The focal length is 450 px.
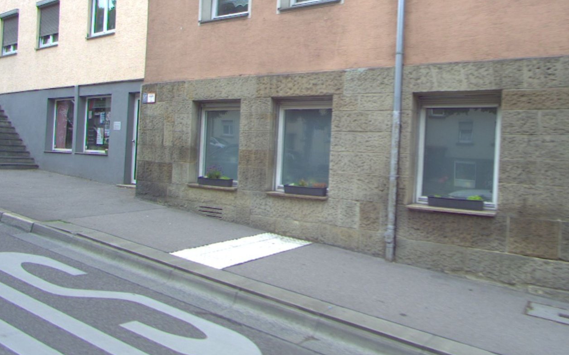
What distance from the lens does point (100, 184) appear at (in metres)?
12.0

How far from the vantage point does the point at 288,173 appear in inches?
307

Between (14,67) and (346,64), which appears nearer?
(346,64)

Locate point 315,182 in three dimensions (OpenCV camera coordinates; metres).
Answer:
(0.52, 0.08, 7.41)

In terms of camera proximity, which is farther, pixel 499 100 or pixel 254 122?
pixel 254 122

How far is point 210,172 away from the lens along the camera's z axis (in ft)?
27.4

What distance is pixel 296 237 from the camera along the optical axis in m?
7.23

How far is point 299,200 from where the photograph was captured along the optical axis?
23.7ft

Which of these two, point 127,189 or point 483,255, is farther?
point 127,189

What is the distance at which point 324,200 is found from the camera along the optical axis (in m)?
6.93

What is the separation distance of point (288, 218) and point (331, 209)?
2.71 feet

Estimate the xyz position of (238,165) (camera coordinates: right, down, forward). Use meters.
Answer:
(-0.80, -0.22, 8.05)

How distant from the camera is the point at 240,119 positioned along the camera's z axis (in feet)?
25.9

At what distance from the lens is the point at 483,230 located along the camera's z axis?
5529 mm

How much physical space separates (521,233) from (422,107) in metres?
2.15

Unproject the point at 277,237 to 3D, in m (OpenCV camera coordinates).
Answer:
(-0.10, 0.92, 7.27)

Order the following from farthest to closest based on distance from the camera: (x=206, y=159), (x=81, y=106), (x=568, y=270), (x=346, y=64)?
(x=81, y=106) → (x=206, y=159) → (x=346, y=64) → (x=568, y=270)

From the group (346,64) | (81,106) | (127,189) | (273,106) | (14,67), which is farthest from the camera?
(14,67)

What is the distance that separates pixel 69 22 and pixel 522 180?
12.7m

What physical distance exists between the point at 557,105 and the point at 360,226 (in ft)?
10.1

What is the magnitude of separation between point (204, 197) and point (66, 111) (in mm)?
7620

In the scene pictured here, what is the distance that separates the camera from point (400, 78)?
615 cm

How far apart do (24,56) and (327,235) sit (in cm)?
1268
